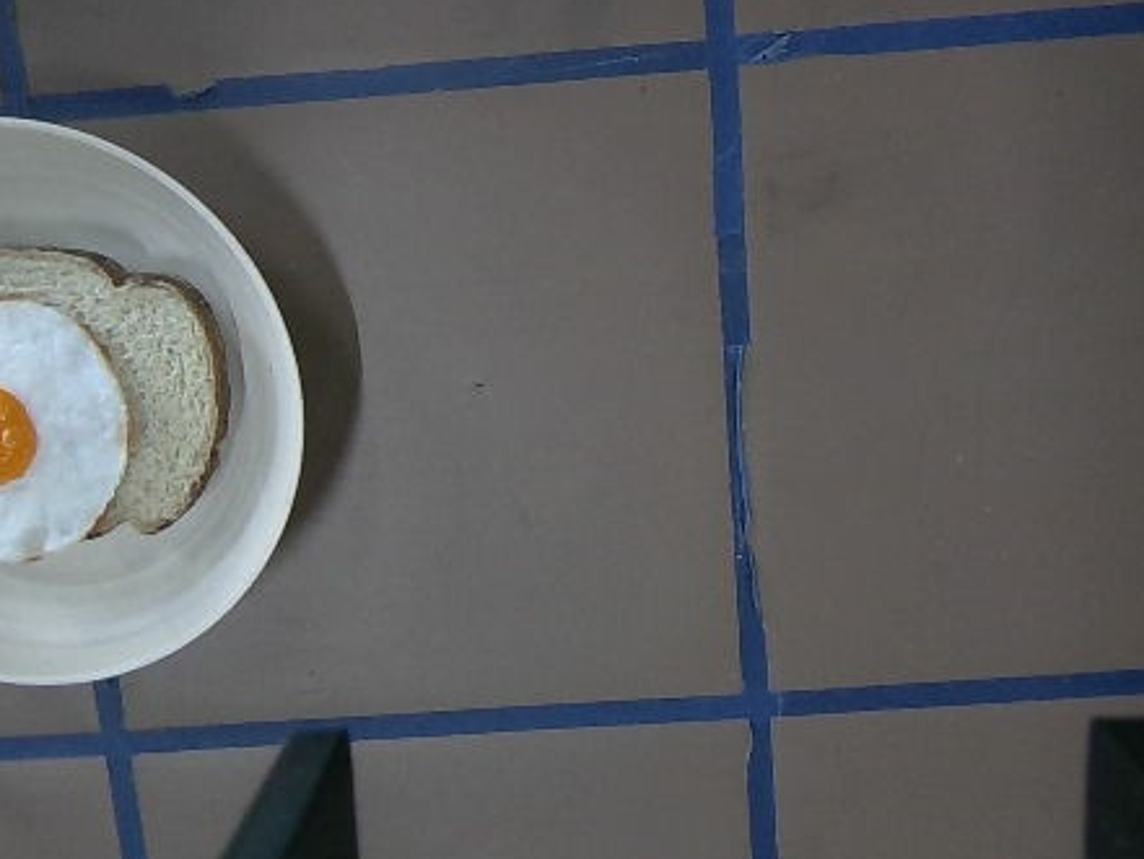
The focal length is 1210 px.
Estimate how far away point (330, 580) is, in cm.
44.6
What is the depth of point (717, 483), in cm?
43.5
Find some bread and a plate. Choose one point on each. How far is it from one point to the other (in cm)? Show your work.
Bread: at (154, 328), depth ≈ 41.4 cm
Plate: at (102, 608), depth ≈ 43.9 cm
Gap in the image plane ≈ 10.6 cm
Depth gap = 43.9 - 41.4 = 2.5 cm
Total distance = √(gap in the image plane² + depth gap²) = √(10.6² + 2.5²) = 10.9 cm
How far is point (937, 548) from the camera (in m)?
0.437
